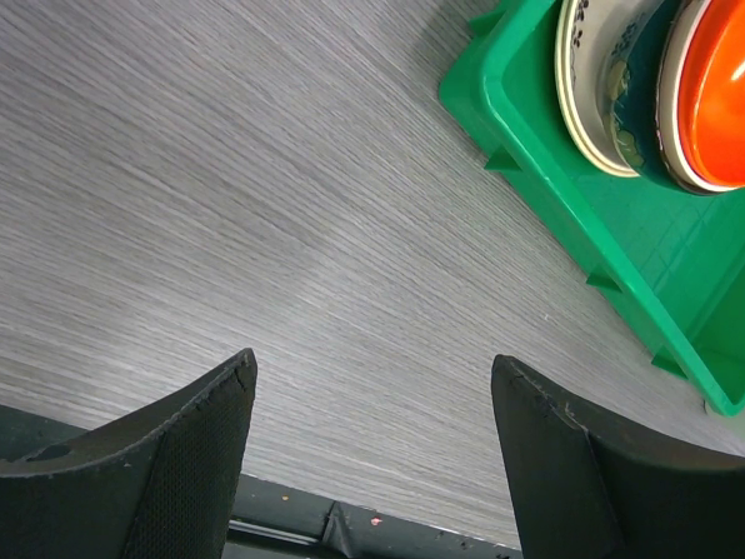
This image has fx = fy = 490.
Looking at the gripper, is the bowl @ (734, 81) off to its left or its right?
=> Easy: right.
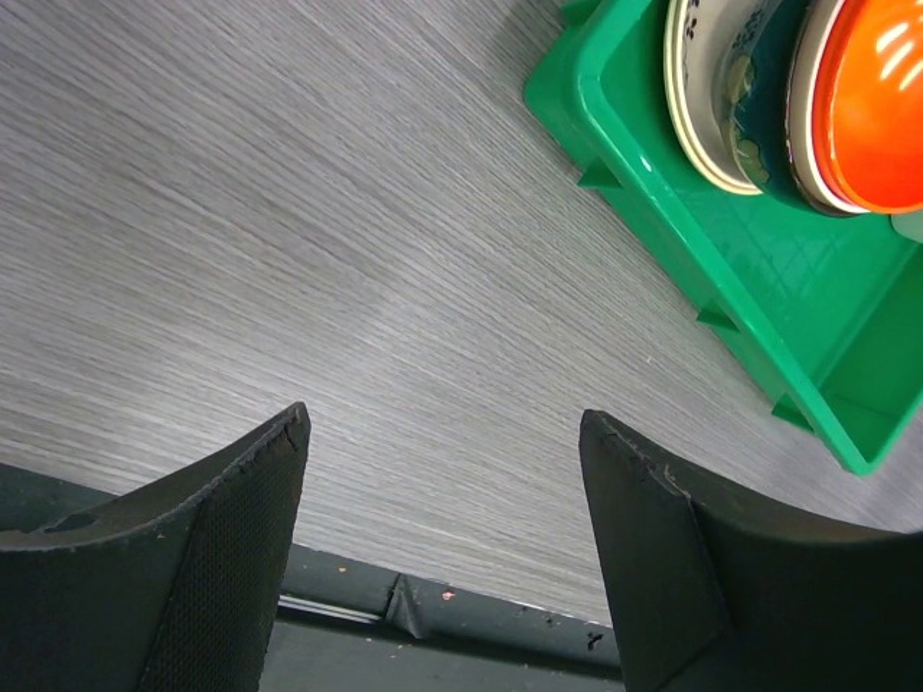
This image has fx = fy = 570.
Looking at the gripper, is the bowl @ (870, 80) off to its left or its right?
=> Easy: right.
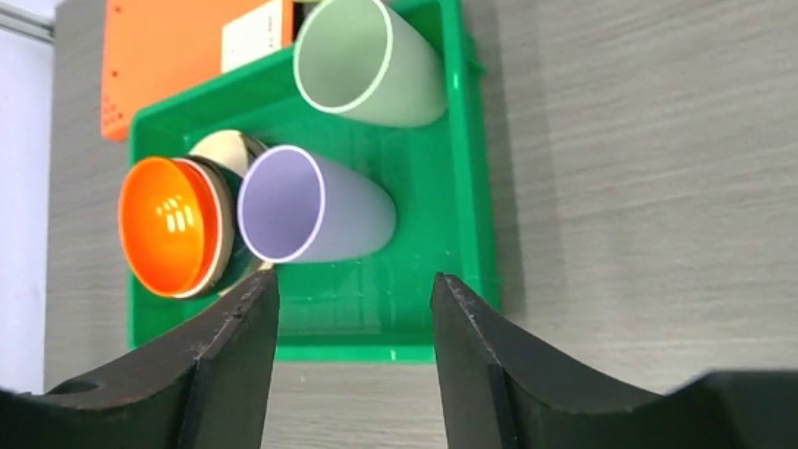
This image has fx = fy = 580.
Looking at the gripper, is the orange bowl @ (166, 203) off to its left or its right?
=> Easy: left.
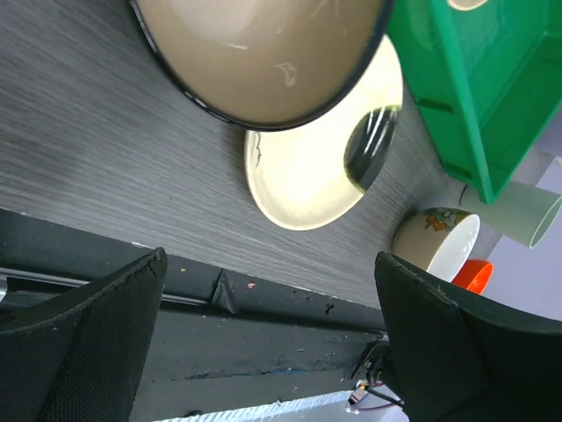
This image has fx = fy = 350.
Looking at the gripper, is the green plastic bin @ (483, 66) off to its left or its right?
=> Easy: right.
